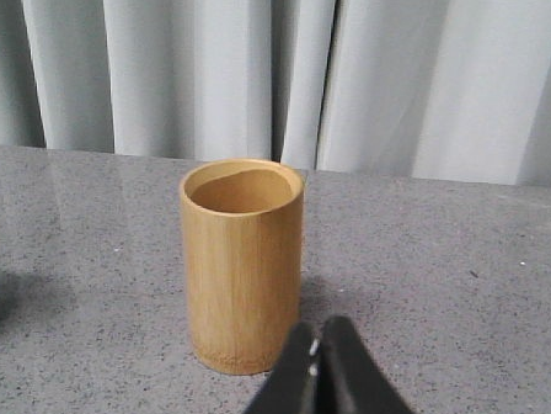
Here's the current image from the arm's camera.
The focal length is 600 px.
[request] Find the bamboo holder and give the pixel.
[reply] [244, 267]
